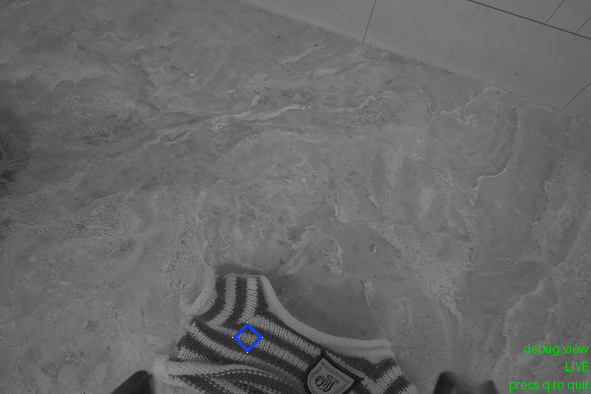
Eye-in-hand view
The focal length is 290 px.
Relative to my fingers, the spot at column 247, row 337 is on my left.
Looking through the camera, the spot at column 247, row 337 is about 220mm away.
